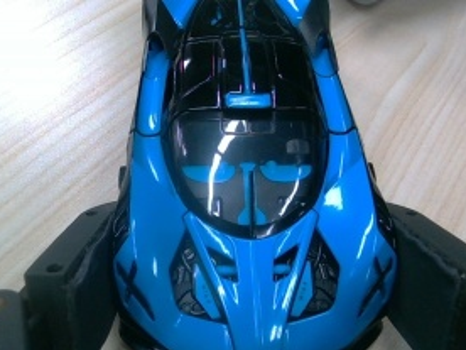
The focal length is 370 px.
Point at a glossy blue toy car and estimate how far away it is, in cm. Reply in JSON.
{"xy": [254, 240], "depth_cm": 7.7}
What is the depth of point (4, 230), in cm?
11.3
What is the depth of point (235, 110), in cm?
8.4
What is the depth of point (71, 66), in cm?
15.0
